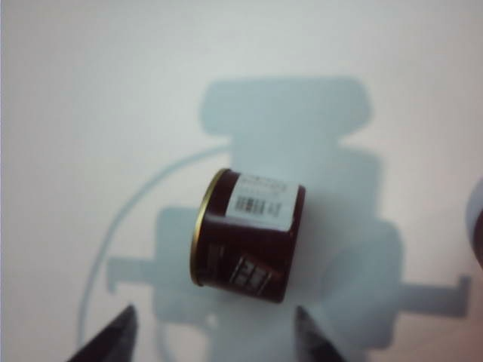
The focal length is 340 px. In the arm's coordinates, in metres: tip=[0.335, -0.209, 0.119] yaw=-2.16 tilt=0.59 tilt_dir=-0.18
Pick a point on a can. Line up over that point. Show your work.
Can: at (247, 224)
Spot straight below the gripper: (247, 285)
Gap right in the image ≈ 0.000 m
Gap up in the image ≈ 0.023 m
Image right, in the arm's axes = (cos(yaw), sin(yaw)) = (cos(-2.16), sin(-2.16)) = (-0.556, -0.831)
Image up, in the arm's axes = (-sin(yaw), cos(yaw)) = (0.831, -0.556)
Move = gap right × image right + gap up × image up = 0.000 × (-0.556, -0.831) + 0.023 × (0.831, -0.556) = (0.019, -0.013) m
New position = tip + move = (0.335, -0.209) + (0.019, -0.013) = (0.354, -0.222) m
Distance to move = √(0.019² + (-0.013)²) = 0.023 m
Lined up already (within 0.02 m)? 0.023 ≥ 0.02, so no
